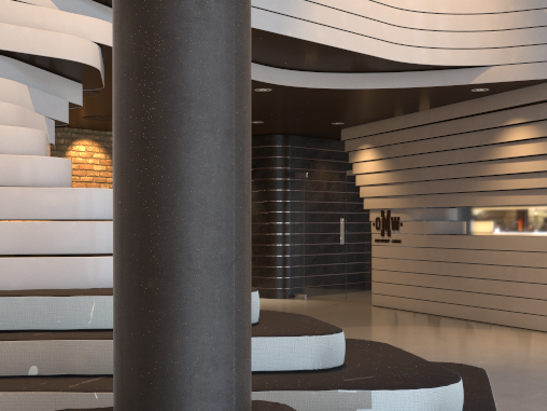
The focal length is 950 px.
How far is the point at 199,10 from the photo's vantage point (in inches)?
95.0

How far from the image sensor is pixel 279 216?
15.6 metres

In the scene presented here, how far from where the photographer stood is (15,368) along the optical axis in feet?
13.7

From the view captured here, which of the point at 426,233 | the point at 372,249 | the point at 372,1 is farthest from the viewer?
the point at 372,249

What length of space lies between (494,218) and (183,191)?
10.3m

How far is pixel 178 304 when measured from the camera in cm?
239

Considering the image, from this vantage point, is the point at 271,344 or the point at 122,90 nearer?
the point at 122,90

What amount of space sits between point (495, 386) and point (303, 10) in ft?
12.0

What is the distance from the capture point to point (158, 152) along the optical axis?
2.40m

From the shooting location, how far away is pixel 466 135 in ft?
38.6

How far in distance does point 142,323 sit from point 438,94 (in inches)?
353

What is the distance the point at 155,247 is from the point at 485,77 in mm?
8203

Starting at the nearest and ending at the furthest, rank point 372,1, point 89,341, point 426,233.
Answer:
1. point 89,341
2. point 372,1
3. point 426,233

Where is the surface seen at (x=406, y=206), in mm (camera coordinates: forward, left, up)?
(13364, -1854, -19)

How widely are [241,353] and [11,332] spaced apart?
7.35 feet

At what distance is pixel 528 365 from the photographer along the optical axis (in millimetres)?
8355

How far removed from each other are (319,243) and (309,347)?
11.0 metres

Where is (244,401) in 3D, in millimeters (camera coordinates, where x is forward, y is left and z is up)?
(2497, 76, -519)

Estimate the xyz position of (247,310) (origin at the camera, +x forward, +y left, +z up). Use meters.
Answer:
(2.51, 0.07, -0.28)

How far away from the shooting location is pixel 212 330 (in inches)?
95.0

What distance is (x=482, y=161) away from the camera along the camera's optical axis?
11782mm

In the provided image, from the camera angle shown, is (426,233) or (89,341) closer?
(89,341)

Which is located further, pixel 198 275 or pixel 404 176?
pixel 404 176
